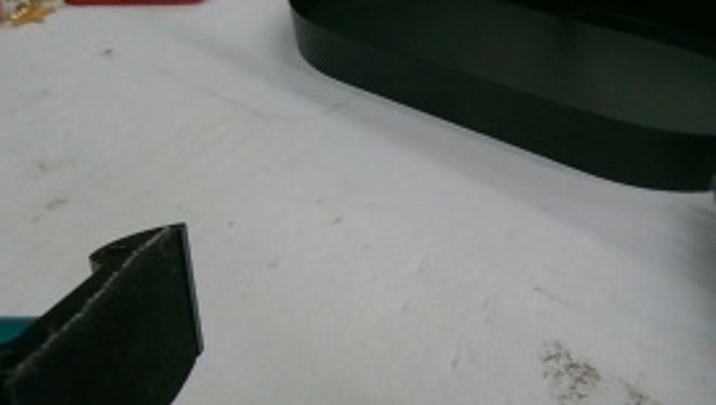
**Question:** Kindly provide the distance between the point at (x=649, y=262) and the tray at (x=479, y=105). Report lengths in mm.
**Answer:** 103

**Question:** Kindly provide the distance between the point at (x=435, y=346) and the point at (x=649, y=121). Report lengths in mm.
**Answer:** 165

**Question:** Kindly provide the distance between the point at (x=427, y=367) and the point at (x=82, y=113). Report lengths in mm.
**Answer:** 239

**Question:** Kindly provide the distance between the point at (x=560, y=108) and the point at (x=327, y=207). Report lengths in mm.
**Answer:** 106

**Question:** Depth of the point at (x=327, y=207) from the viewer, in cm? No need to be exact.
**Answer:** 24

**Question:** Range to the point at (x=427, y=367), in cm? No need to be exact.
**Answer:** 18

